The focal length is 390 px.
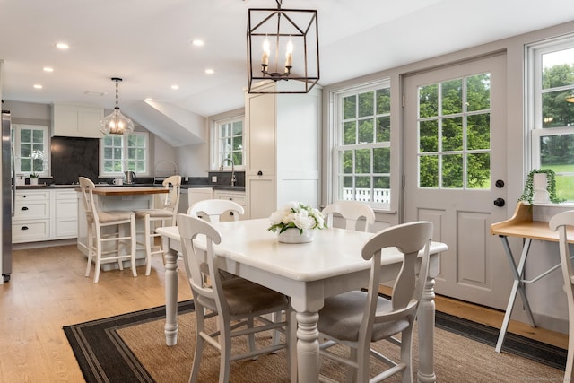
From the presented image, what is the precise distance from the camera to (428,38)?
3.07m

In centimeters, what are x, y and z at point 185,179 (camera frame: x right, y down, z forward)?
(-193, -22, 734)

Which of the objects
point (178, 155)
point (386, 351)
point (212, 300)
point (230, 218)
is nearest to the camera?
point (212, 300)

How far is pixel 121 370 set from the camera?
2.12m

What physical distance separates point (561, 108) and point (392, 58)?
1.39 m

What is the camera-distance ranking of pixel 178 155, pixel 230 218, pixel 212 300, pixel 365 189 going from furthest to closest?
pixel 178 155 > pixel 230 218 > pixel 365 189 > pixel 212 300

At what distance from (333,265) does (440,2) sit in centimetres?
212

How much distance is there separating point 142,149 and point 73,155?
122 centimetres

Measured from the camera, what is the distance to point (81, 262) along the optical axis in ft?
15.8

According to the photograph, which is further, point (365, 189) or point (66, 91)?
point (66, 91)

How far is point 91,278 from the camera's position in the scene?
405 cm

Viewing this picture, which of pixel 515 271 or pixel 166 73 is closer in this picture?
pixel 515 271

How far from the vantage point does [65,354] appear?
7.57 feet

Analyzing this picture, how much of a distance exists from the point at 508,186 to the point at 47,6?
12.0 feet

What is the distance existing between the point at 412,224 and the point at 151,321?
220 centimetres

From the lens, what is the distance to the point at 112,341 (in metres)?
2.50

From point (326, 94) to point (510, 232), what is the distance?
8.66ft

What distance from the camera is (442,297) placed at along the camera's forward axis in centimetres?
340

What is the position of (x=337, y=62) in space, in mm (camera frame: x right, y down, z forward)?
(490, -1249, 3744)

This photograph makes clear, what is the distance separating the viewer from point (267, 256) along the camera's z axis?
1645 mm

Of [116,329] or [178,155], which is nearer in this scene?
[116,329]

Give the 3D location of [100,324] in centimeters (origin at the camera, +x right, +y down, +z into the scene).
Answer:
(-135, 96, 279)

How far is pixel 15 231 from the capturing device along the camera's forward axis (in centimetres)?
554
